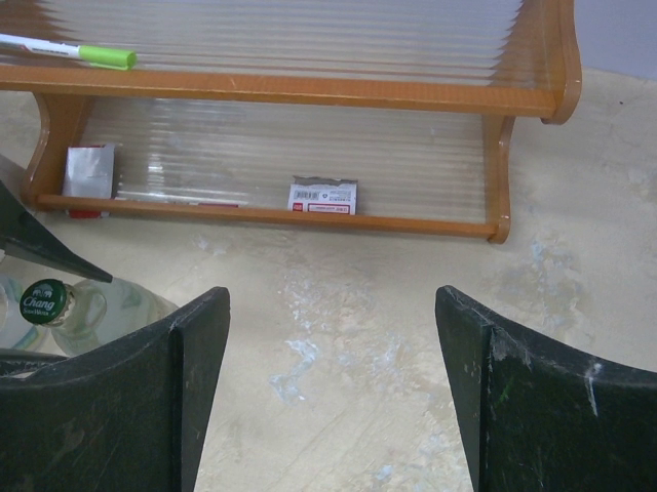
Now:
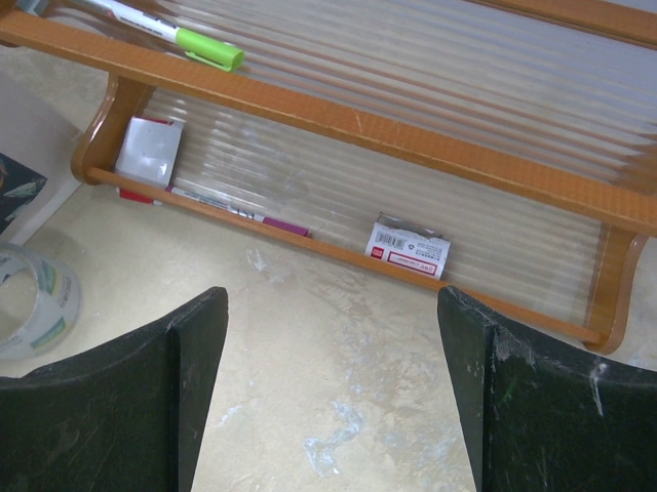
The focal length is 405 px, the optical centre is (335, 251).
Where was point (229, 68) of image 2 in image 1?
[126, 66]
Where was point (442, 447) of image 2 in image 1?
[390, 355]
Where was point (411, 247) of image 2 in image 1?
[325, 196]
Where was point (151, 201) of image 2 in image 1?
[99, 214]
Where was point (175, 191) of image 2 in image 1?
[117, 198]
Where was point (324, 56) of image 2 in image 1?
[226, 67]
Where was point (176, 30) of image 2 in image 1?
[78, 47]
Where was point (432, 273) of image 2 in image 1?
[347, 212]
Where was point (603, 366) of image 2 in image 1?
on the gripper
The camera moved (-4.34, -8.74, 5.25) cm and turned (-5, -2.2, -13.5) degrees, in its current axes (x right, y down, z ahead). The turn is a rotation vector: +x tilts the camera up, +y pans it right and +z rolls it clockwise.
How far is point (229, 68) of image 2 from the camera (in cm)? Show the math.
In image 1: (126, 66)
Lens distortion: small
With the camera's turn undone = (126, 66) rotated by (5, 2.2, 13.5) degrees = (190, -19)
Shift in y = -19 - 68 = -87 px
Pixels from centre = -19 - 251 = -270 px
Depth = (focal length · move down - pixels from centre · move ahead) / shift = (405 · (-8.74) - (-270) · 5.25) / (-87) = (-3539.7 - (-1417.5)) / (-87) = -2122.2 / (-87) = 24.4 cm
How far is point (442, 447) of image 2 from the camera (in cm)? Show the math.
In image 1: (390, 355)
Lens distortion: small
With the camera's turn undone = (390, 355) rotated by (5, 2.2, 13.5) degrees = (383, 330)
Shift in y = 330 - 447 = -117 px
Pixels from centre = 330 - 251 = 79 px
Depth = (focal length · move down - pixels from centre · move ahead) / shift = (405 · (-8.74) - 79 · 5.25) / (-117) = (-3539.7 - 414.75) / (-117) = -3954.45 / (-117) = 33.8 cm
